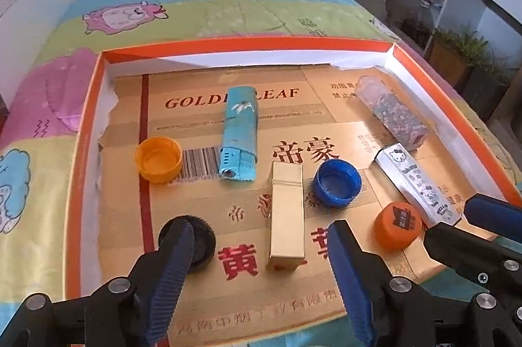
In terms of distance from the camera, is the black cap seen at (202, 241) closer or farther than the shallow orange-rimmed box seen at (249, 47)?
closer
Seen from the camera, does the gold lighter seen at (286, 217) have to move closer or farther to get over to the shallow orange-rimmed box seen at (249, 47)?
farther
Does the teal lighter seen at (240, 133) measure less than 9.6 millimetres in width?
No
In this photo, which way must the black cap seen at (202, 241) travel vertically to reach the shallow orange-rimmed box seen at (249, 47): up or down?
up
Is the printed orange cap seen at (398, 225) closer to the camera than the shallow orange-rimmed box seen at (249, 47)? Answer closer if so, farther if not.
closer
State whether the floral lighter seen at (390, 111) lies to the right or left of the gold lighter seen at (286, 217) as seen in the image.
right
